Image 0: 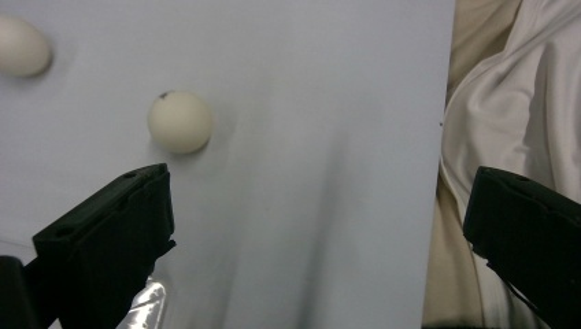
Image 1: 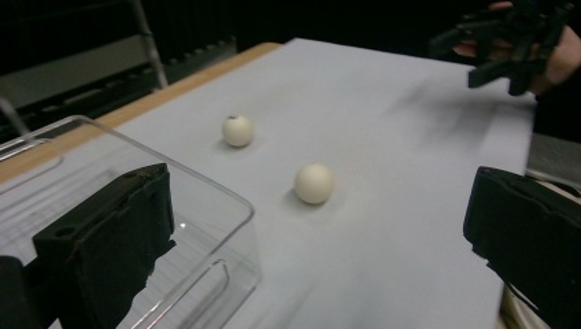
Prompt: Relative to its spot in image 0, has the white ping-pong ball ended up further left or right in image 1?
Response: right

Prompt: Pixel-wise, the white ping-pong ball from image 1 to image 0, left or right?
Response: left

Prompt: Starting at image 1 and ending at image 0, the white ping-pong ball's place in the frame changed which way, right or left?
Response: left

